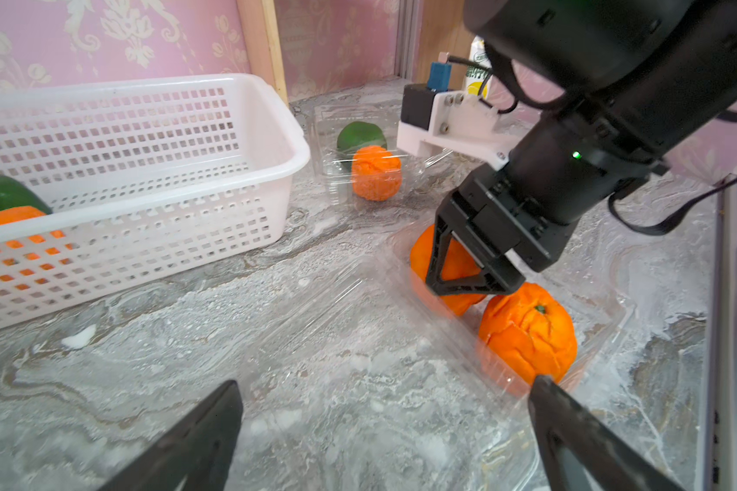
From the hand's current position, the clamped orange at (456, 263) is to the right.
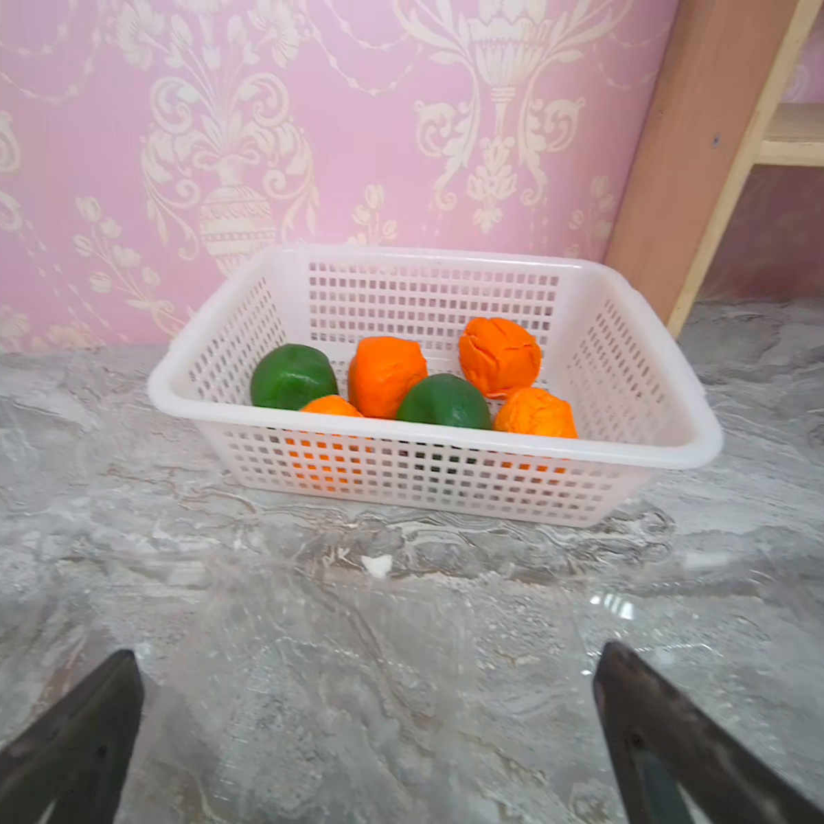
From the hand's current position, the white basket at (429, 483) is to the right.
